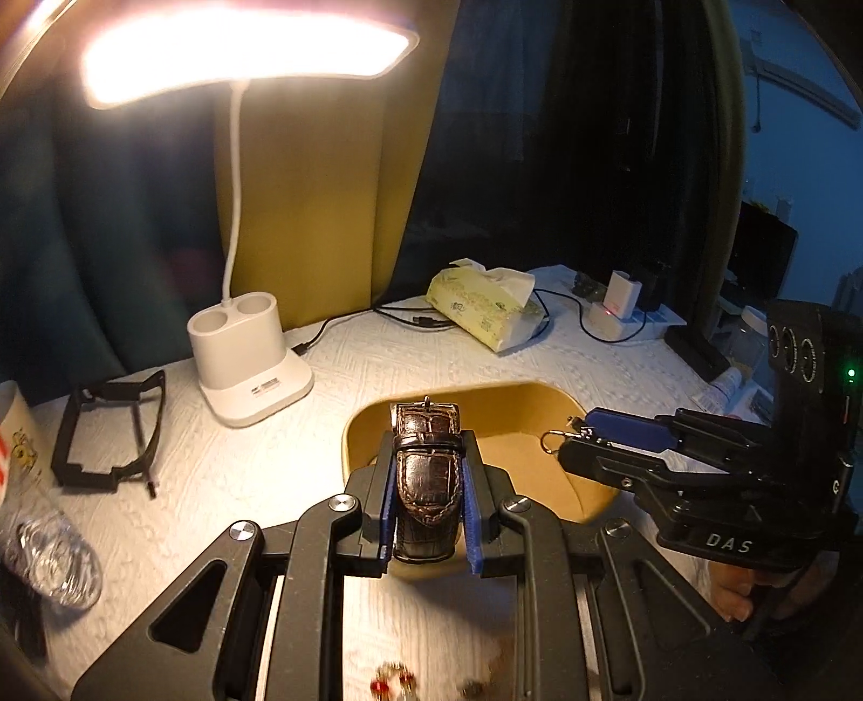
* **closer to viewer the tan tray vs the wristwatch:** wristwatch
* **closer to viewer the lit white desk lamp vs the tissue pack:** lit white desk lamp
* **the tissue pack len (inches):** 5
